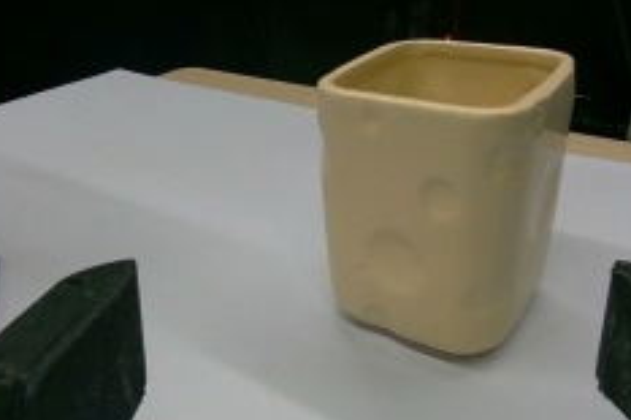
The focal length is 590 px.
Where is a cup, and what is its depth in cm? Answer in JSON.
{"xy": [445, 112], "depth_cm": 19.0}
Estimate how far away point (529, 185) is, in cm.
20.9
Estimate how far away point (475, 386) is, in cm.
23.8
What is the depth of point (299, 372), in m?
0.251
